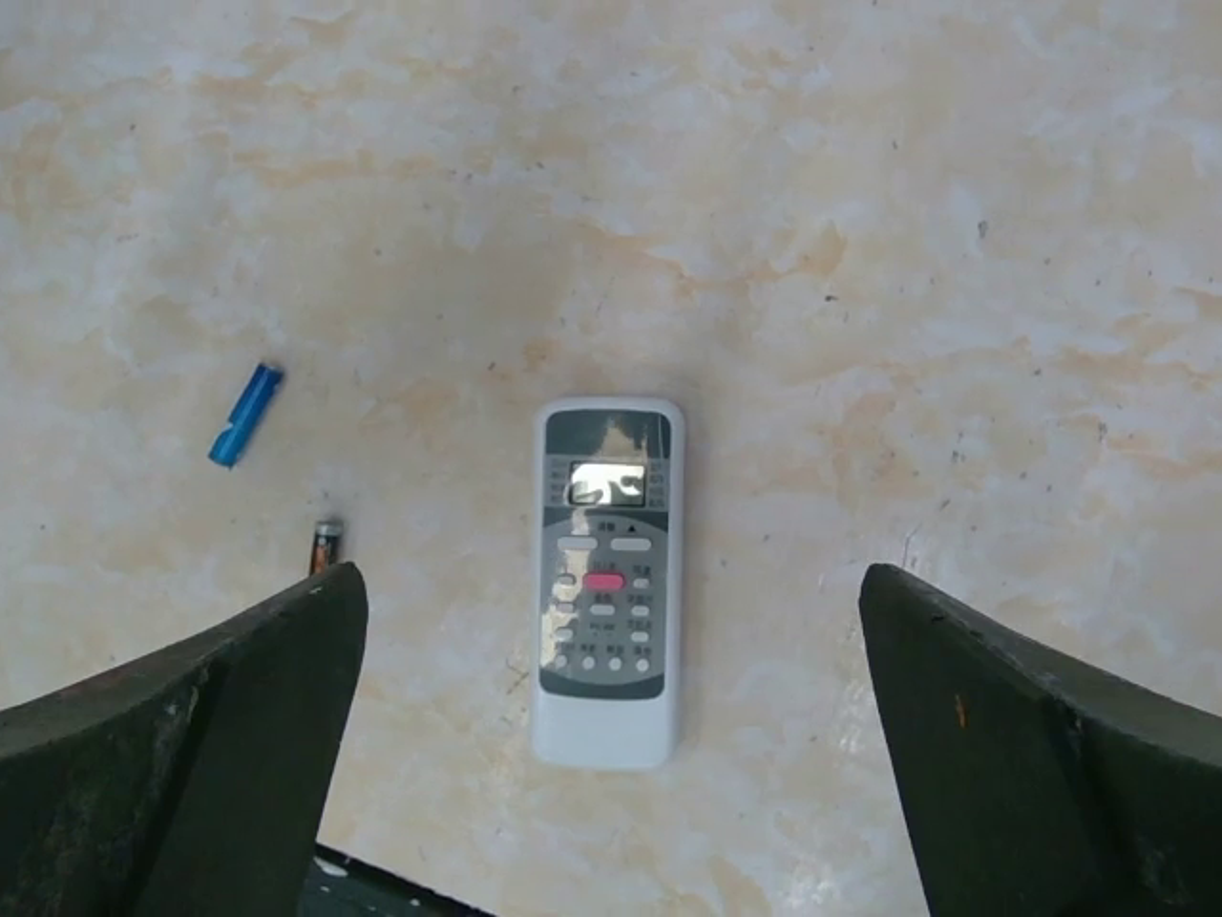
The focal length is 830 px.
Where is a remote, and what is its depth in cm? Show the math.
Pixel: (608, 501)
Endpoints: (604, 769), (611, 398)
Apparent span = sqrt((611 - 604)**2 + (769 - 398)**2) = 371 px
Physical span ~ 13.4 cm
Depth = focal length * physical span / apparent span = 830 * 13.4 / 371 = 30.0 cm
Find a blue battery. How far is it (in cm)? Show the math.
Pixel: (231, 440)
Endpoints: (219, 463), (273, 366)
Apparent span = sqrt((273 - 219)**2 + (463 - 366)**2) = 111 px
Physical span ~ 4.3 cm
Depth = focal length * physical span / apparent span = 830 * 4.3 / 111 = 32.2 cm
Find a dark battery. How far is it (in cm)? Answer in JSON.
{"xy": [327, 530], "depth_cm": 31.2}
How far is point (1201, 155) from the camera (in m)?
0.293
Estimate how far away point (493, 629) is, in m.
0.315
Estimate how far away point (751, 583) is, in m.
0.306
